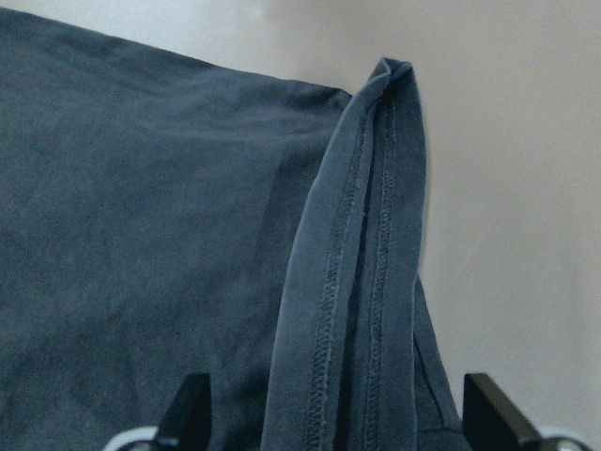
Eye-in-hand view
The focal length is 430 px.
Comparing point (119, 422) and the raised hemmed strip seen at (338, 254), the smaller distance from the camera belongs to point (119, 422).
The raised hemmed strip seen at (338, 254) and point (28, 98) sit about 19.2 centimetres from each other.
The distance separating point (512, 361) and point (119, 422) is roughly 18.1 centimetres.
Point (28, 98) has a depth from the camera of 24.0 centimetres.
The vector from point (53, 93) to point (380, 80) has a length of 18.6 centimetres.
